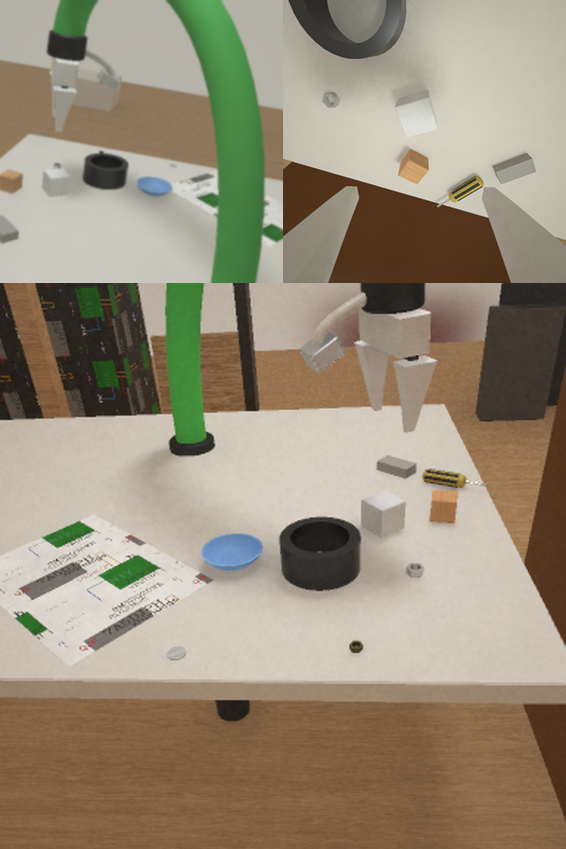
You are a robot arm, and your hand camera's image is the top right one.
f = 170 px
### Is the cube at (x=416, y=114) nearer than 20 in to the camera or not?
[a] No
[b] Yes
b

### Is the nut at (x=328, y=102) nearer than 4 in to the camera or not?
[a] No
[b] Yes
a

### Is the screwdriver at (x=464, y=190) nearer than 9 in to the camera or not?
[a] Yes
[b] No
b

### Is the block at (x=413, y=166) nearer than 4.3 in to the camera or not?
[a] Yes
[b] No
b

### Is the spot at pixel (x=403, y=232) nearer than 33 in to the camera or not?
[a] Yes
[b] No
a

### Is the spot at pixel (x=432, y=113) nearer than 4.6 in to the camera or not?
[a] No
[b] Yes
a

